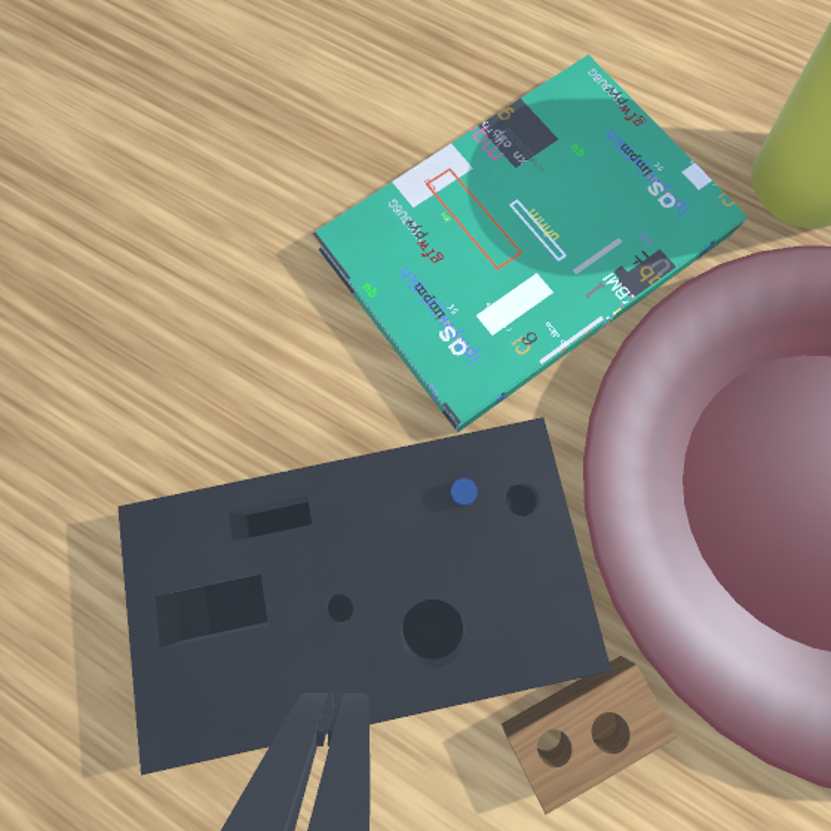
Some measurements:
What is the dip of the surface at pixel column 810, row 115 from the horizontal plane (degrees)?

81

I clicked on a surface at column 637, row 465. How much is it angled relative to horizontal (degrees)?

19

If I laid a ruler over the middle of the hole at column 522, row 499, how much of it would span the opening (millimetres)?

15

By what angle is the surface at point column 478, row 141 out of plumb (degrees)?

90

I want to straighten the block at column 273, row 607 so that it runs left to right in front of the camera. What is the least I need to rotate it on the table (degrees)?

12

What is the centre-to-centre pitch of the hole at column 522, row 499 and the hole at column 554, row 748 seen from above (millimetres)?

104

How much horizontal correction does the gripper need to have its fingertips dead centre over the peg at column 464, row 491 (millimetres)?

74

